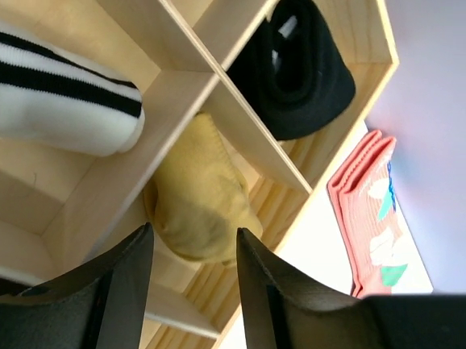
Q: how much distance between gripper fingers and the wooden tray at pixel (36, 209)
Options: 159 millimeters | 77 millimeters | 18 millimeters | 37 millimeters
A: 77 millimeters
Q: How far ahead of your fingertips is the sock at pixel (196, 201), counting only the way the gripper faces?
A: 19 millimeters
